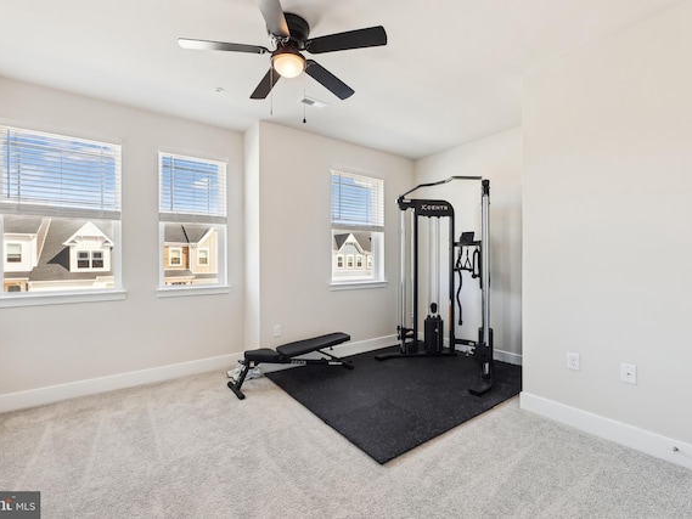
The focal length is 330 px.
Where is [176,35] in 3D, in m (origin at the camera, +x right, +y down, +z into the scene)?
(-1.11, -1.47, 2.15)

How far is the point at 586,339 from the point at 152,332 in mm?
3749

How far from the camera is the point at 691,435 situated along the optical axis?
1.89 meters

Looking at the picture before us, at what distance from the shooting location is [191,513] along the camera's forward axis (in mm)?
1559

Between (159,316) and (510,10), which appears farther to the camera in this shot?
(159,316)

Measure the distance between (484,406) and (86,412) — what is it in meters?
3.17

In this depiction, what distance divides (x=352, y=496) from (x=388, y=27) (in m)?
2.73

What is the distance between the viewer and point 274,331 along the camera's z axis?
3.59m

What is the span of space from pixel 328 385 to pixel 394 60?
9.26ft

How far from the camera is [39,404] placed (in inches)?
107

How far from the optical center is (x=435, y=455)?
201cm

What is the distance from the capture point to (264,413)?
8.48 feet

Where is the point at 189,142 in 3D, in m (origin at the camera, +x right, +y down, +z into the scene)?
(-1.67, -1.24, 3.48)

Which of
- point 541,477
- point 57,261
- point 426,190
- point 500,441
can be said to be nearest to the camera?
point 541,477

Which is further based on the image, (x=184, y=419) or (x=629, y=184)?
(x=184, y=419)

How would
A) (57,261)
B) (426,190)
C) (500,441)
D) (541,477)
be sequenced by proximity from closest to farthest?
(541,477) → (500,441) → (57,261) → (426,190)

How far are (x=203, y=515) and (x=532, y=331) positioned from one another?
248 centimetres

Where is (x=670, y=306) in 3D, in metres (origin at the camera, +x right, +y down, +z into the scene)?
(1.93, 0.28, 1.95)

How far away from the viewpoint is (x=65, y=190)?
2.89 meters

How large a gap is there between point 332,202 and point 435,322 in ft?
6.47

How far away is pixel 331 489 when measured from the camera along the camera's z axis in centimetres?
172

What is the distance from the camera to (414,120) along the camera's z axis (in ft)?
11.5

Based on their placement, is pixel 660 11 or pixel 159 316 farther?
pixel 159 316
